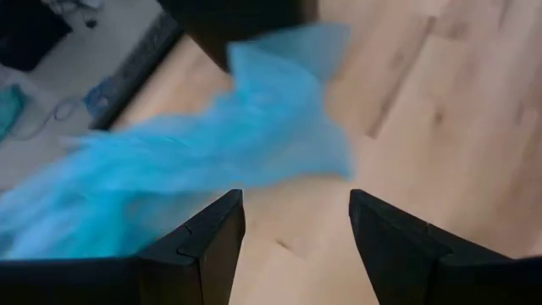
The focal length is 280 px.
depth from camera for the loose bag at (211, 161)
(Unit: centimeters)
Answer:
About 25.4cm.
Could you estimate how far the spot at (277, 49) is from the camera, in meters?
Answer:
About 0.301m.
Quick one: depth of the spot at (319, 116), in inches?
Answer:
About 12.3in.
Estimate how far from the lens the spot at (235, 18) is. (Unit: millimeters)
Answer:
About 287mm.
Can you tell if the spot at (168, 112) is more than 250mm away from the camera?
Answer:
Yes.
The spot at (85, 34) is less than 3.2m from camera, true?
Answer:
Yes.
